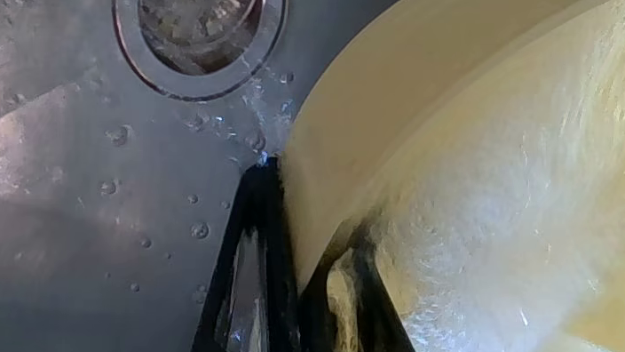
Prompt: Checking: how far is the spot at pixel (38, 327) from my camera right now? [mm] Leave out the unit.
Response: 340

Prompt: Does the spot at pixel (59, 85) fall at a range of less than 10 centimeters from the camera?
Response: no

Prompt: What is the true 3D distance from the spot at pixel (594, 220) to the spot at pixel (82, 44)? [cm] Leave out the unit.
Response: 25.1

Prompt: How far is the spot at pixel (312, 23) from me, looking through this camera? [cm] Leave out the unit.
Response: 38.3

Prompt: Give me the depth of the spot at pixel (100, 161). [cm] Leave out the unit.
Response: 33.0

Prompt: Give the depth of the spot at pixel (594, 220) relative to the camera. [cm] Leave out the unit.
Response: 17.2

